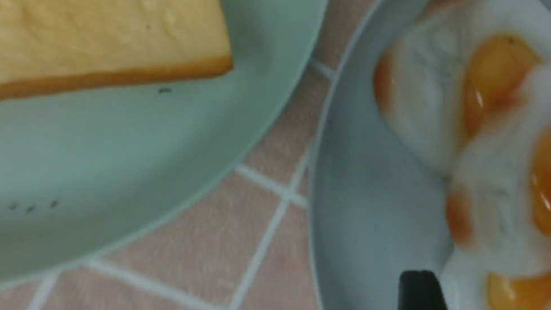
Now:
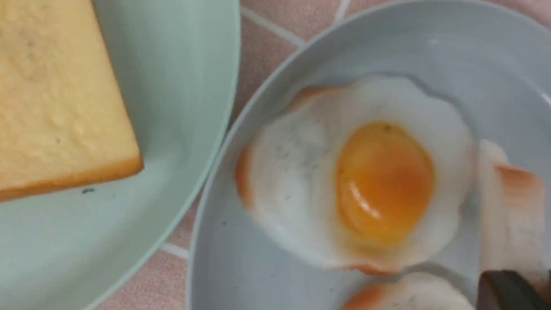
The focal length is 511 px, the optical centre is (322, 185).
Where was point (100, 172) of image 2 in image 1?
[188, 68]
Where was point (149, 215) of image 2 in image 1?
[222, 126]
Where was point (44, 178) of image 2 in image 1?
[132, 65]
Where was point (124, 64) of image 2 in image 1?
out of view
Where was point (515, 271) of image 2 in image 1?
on the gripper
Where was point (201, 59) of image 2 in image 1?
out of view
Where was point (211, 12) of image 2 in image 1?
out of view
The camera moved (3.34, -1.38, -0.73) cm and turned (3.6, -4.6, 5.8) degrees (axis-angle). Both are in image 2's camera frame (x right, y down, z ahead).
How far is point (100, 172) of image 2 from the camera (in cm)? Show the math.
Same point in image 1: (188, 68)
Lens distortion: small
Corrected for the turn = (188, 68) rotated by (-3.6, 4.6, -5.8) degrees = (223, 115)
Shift in x = 223 - 100 = 123 px
Pixels from centre = 223 - 322 = -99 px
Depth = (focal length * move right - pixels from centre * move ahead) / shift = (511 * 3.34 - (-99) * (-0.73)) / 123 = (1706.74 - 72.27) / 123 = 1634.47 / 123 = 13.3 cm
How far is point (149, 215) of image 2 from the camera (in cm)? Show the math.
Same point in image 1: (222, 126)
Lens distortion: small
Corrected for the turn = (222, 126) rotated by (-3.6, 4.6, -5.8) degrees = (261, 167)
Shift in x = 261 - 149 = 112 px
Pixels from centre = 261 - 322 = -61 px
Depth = (focal length * move right - pixels from centre * move ahead) / shift = (511 * 3.34 - (-61) * (-0.73)) / 112 = (1706.74 - 44.53) / 112 = 1662.21 / 112 = 14.8 cm
